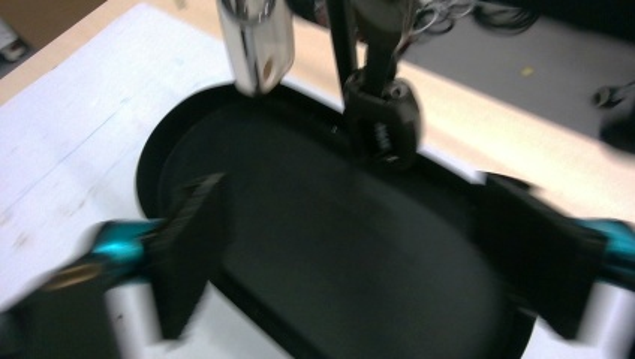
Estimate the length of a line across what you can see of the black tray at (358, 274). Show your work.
Real span ~ 29.4 cm
Edge pixels: (147, 145), (511, 336)
Span in the image = sqrt((511 - 147)**2 + (336 - 145)**2) = 411 px
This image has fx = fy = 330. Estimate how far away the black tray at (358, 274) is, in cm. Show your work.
Depth = focal length * real span / span in the image = 330 * 29.4 / 411 = 23.6 cm
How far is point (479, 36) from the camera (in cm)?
113.9
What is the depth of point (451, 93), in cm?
30.4
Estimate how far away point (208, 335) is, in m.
0.219
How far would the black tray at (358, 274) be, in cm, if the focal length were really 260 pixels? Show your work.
Depth = focal length * real span / span in the image = 260 * 29.4 / 411 = 18.6 cm
